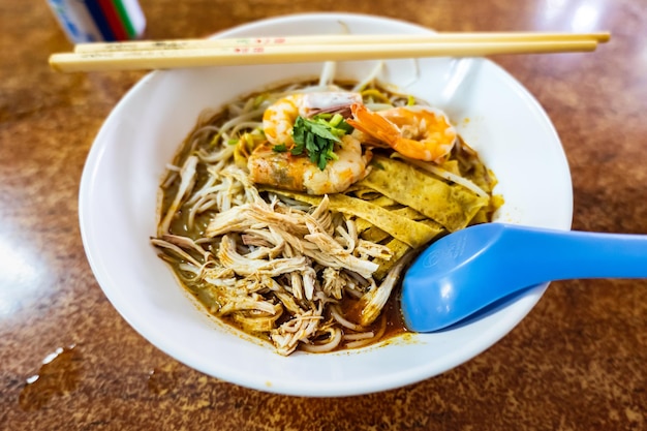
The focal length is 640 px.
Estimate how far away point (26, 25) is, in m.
0.402
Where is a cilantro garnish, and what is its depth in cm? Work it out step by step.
Pixel: (318, 137)
Edges: (291, 153), (345, 122)
Size in the image = √((345 - 291)² + (153 - 122)²) = 62 px
True size ≈ 2.6 cm
Distance = focal length × true size / size in the image = 640 × 2.6 / 62 = 26.8 cm
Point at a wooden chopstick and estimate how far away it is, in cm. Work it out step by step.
Pixel: (306, 49)
Edges: (50, 57), (608, 36)
Size in the image = √((608 - 50)² + (57 - 36)²) = 558 px
True size ≈ 26.1 cm
Distance = focal length × true size / size in the image = 640 × 26.1 / 558 = 29.9 cm
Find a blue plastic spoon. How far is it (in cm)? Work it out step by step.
Pixel: (509, 269)
Edges: (403, 289), (645, 240)
Size in the image = √((645 - 403)² + (289 - 240)²) = 247 px
True size ≈ 8.8 cm
Distance = focal length × true size / size in the image = 640 × 8.8 / 247 = 22.8 cm
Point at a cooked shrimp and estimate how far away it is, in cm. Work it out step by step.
Pixel: (308, 170)
Edges: (249, 171), (366, 165)
Size in the image = √((366 - 249)² + (171 - 165)²) = 117 px
True size ≈ 4.9 cm
Distance = focal length × true size / size in the image = 640 × 4.9 / 117 = 26.8 cm
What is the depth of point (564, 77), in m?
0.362
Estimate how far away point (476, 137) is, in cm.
30.6
